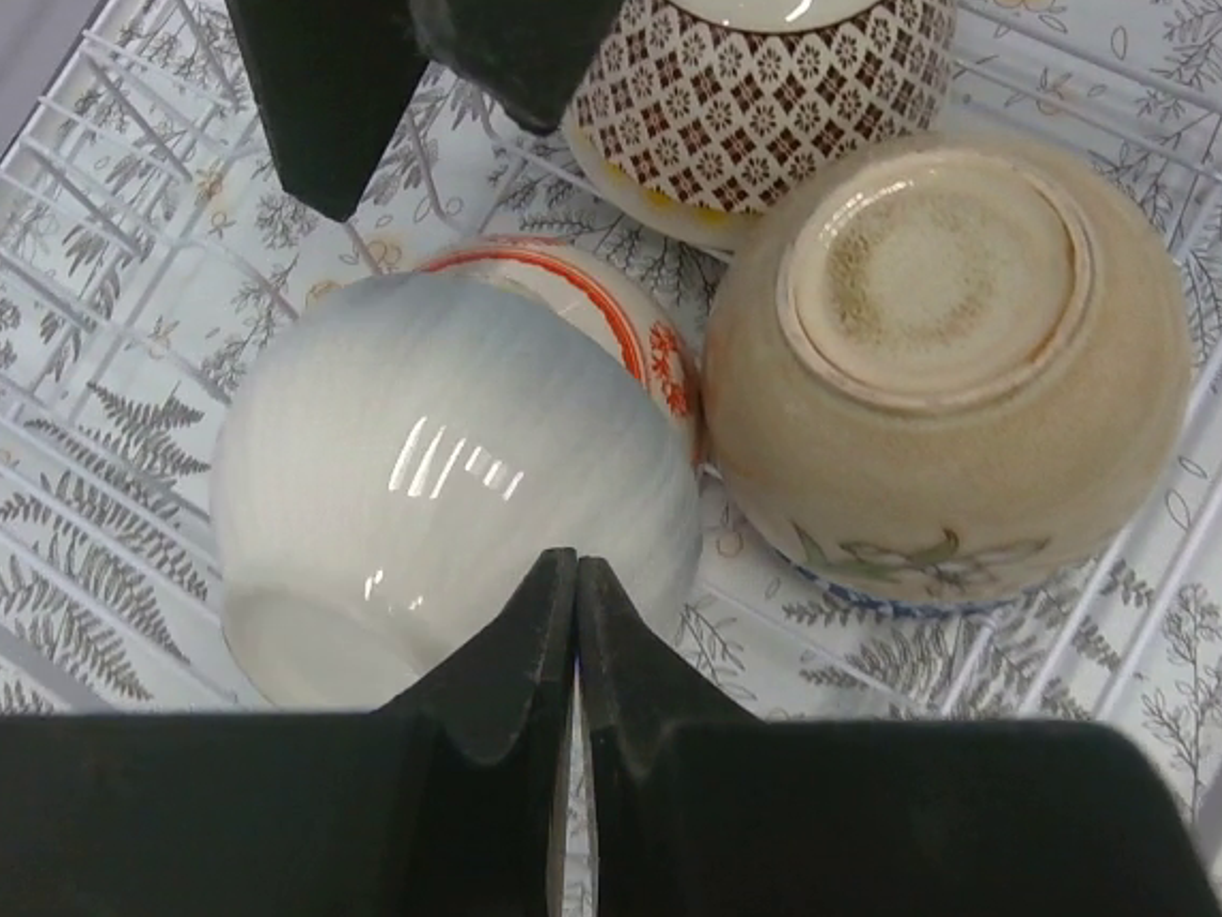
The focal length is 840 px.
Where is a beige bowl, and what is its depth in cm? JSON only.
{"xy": [949, 334], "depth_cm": 16.6}
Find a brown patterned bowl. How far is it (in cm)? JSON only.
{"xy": [750, 67], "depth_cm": 20.0}
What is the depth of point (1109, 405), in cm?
15.8
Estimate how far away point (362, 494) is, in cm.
14.9
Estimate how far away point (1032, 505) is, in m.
0.167
